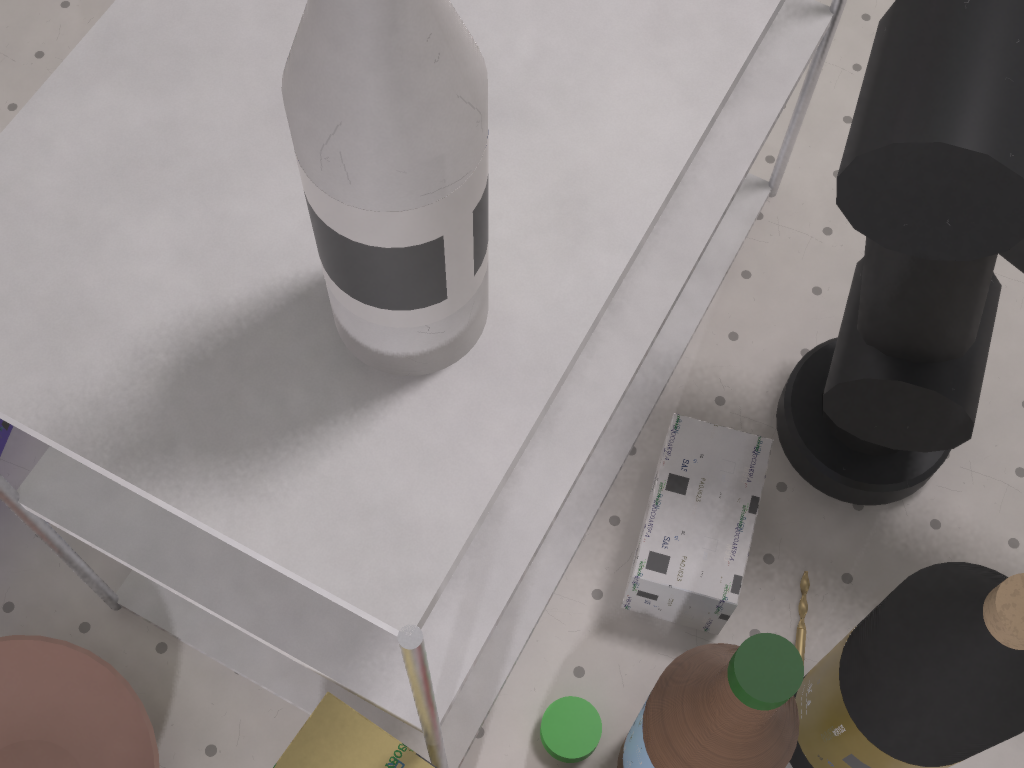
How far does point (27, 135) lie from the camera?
532mm

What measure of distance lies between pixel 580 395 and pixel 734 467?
0.172 m

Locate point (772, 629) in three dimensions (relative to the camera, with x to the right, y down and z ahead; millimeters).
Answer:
(174, 164, 865)

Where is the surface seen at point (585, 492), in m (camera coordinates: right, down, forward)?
(0.051, 0.075, 0.891)

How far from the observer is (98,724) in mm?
820

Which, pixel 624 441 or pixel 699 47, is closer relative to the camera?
pixel 699 47

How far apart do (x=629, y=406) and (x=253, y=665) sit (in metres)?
0.312

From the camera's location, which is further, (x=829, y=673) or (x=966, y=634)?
(x=829, y=673)

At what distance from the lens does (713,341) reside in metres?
0.955

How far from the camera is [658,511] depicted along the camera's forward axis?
81.8cm

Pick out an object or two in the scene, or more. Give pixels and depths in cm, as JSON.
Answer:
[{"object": "box", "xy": [698, 524], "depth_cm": 81.5}]

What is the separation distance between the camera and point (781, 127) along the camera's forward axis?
103.6 centimetres

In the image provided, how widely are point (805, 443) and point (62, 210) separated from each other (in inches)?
21.25

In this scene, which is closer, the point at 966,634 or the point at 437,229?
the point at 437,229

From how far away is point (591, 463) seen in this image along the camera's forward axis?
35.44 inches

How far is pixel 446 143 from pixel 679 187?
416 mm

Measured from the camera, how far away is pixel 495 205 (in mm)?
521

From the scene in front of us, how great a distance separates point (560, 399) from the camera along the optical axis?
0.703 metres
